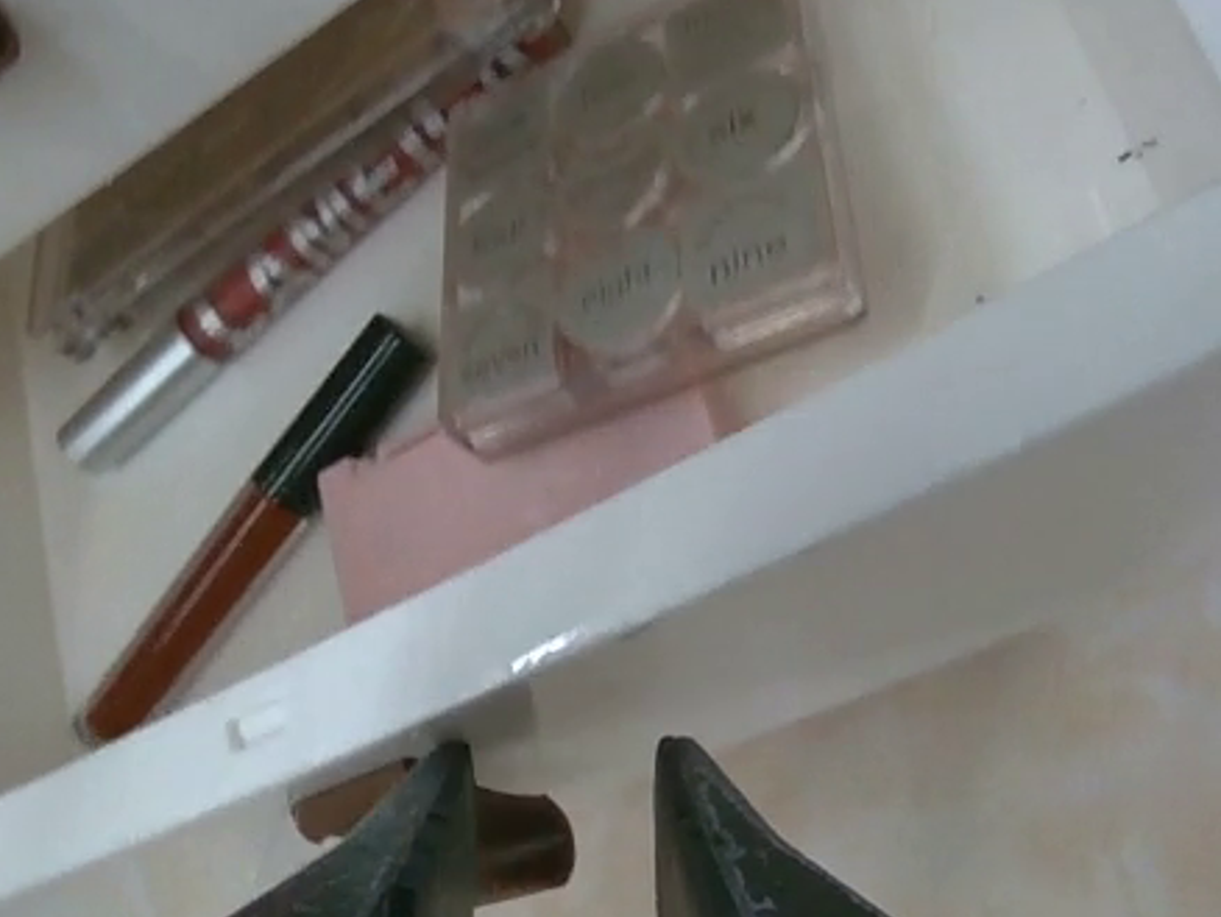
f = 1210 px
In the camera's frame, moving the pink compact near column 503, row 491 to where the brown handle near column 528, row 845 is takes 0 inches right, 2 inches down and 1 inch back.
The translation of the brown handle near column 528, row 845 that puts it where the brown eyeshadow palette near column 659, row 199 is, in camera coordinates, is 1 inch right, 4 inches up and 0 inches forward.
